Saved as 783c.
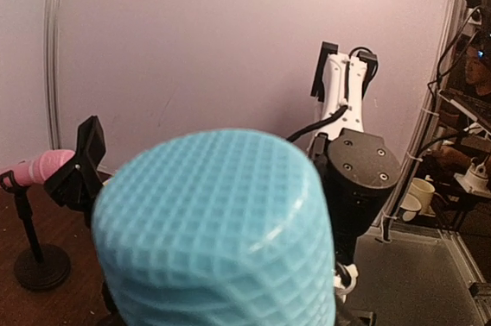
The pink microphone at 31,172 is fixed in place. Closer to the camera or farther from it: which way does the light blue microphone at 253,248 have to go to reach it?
farther
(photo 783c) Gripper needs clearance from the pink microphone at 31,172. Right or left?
right
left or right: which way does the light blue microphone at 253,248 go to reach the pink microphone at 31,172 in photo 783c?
left
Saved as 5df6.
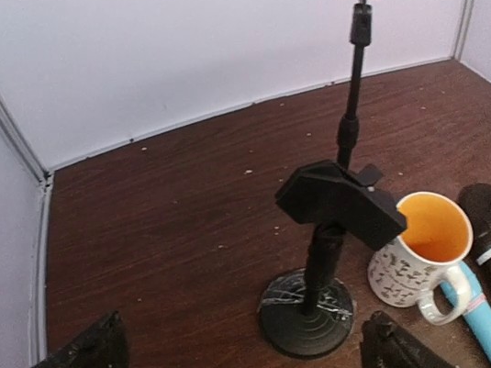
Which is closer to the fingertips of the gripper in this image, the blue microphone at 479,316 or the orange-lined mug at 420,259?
the orange-lined mug
